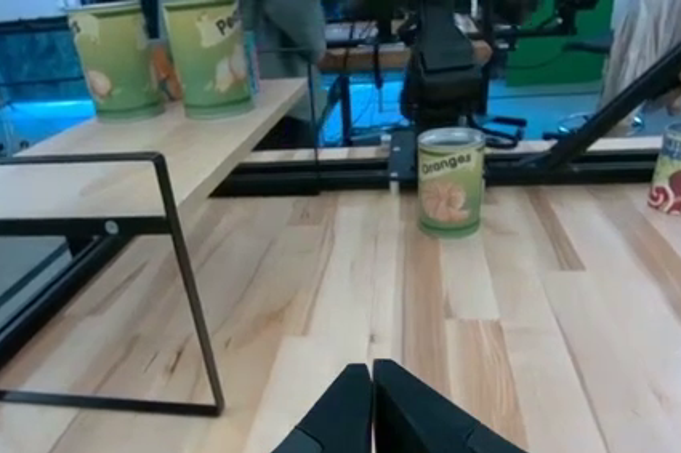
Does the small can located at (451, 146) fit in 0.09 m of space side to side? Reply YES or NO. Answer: YES
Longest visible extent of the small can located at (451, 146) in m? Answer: 0.109 m
